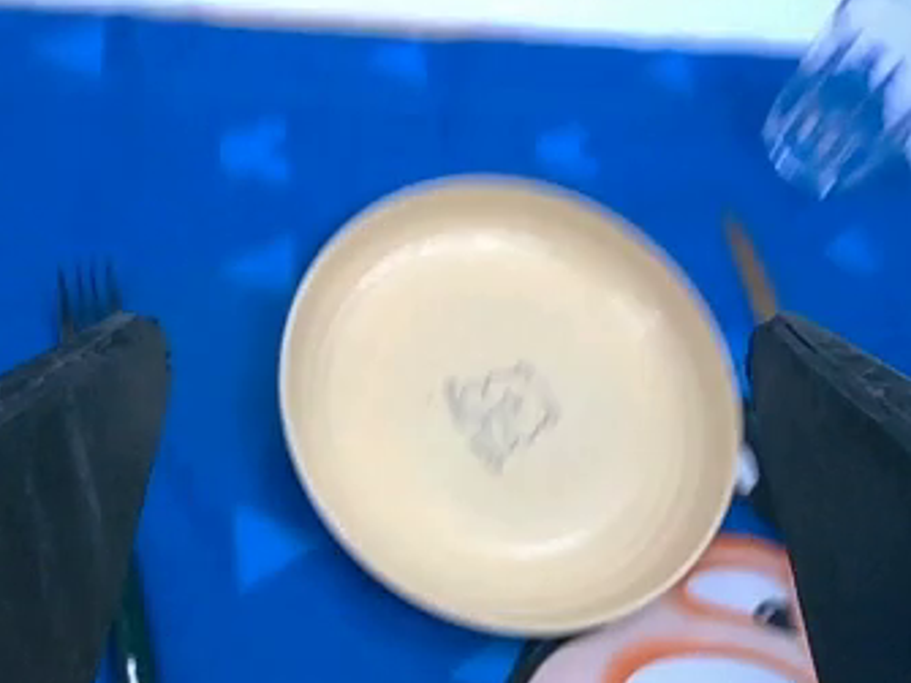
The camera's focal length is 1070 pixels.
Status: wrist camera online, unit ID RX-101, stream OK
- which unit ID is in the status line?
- RX-101
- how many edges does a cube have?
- A cube has 12 edges.
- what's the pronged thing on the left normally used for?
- Picking up and eating food
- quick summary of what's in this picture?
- A cream round plate sits on a blue patterned cloth with a fork on the left, a blurry knife on the right and a clear glass-like object at the top right, with two dark gripper fingers at the sides.
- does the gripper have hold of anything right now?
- No, the fingers are spread apart and nothing looks gripped.
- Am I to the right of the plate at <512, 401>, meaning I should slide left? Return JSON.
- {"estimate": false}
